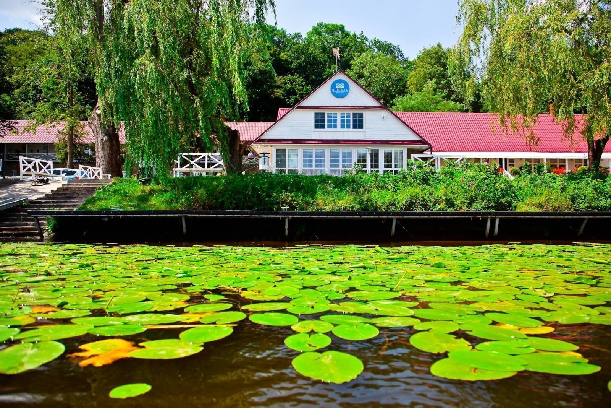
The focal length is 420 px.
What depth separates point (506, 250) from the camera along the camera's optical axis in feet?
26.3

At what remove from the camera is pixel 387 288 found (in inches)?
161

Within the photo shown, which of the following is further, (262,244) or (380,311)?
(262,244)

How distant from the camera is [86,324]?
2791 millimetres

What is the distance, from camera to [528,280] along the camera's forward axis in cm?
455

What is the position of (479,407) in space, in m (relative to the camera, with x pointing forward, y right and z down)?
(1.89, 0.78, 0.92)

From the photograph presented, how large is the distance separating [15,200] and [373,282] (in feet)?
47.6

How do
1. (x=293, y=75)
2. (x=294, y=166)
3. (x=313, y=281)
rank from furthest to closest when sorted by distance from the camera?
(x=293, y=75)
(x=294, y=166)
(x=313, y=281)

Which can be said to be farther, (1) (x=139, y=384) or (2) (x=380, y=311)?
(2) (x=380, y=311)

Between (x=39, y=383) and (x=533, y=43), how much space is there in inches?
728

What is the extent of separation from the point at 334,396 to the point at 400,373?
0.47 meters

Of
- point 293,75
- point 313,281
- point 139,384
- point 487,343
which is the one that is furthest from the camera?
point 293,75

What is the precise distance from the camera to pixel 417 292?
395 cm

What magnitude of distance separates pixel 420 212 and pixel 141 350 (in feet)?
33.1

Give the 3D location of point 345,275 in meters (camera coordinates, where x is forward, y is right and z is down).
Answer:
(4.80, 0.46, 0.82)

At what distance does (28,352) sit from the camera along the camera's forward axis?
7.52 ft

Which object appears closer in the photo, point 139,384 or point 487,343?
point 139,384

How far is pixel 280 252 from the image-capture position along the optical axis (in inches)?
301

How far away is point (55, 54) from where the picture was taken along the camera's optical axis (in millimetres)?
20906

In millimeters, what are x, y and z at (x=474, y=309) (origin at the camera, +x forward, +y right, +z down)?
(3338, 1345, 838)

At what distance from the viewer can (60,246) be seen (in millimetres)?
8906

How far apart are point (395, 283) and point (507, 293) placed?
1051 mm

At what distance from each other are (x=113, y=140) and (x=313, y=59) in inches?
1440
